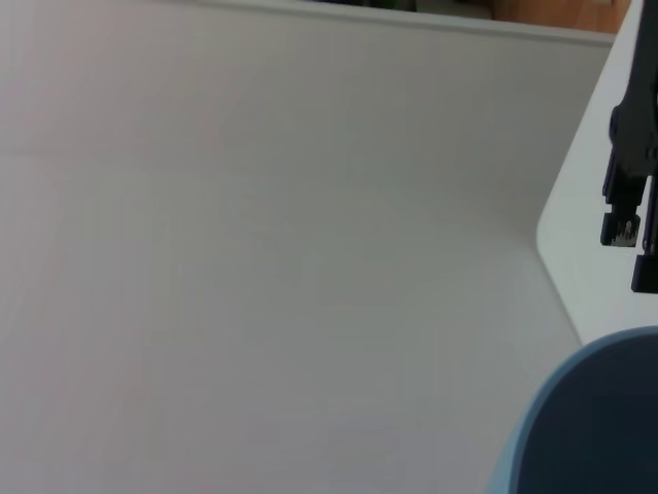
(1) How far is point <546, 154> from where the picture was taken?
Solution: It's 92.2 cm away.
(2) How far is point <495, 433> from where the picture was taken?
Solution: It's 52.8 cm away.
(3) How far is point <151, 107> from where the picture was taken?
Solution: It's 85.7 cm away.
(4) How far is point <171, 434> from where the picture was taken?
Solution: It's 48.9 cm away.
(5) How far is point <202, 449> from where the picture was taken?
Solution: It's 48.2 cm away.
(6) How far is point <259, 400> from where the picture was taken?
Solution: It's 52.1 cm away.
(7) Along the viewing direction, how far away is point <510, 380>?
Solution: About 57.5 cm.
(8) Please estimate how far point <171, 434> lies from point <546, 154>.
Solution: About 68.3 cm.
